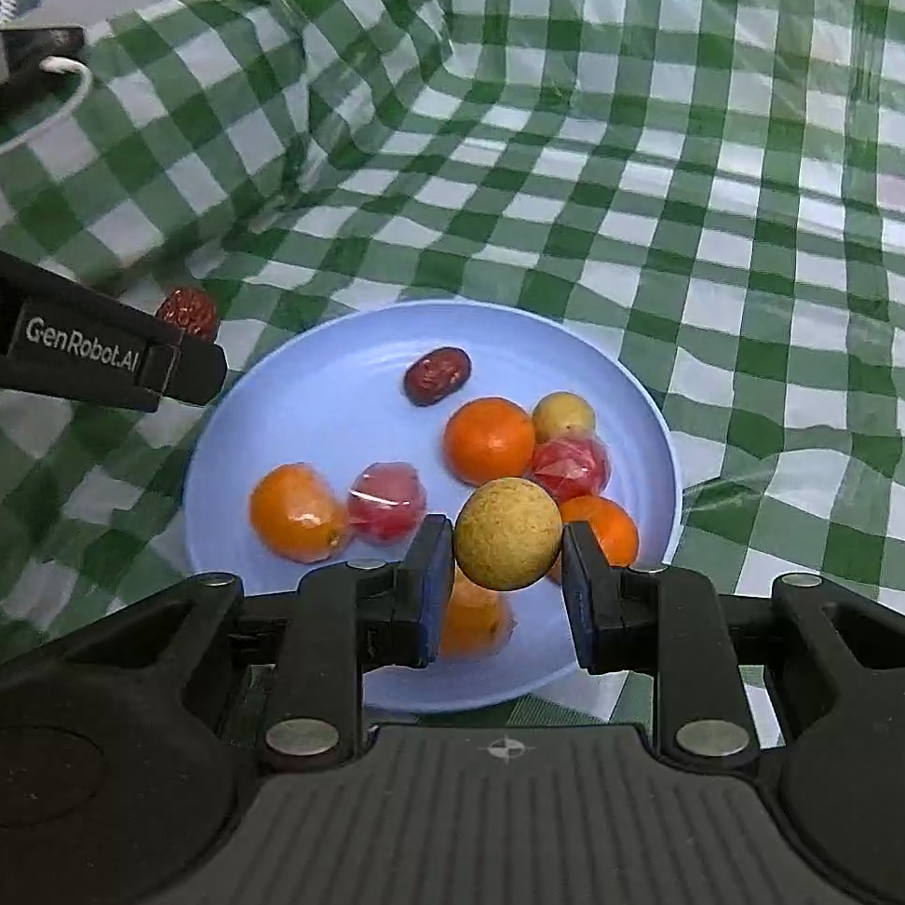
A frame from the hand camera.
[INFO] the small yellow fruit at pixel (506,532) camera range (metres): 0.128
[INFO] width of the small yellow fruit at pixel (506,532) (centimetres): 2.0
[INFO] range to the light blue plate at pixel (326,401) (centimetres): 31.3
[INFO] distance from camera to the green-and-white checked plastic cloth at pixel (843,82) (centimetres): 45.4
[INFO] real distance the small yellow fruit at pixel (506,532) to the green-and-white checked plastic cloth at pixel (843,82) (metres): 0.482
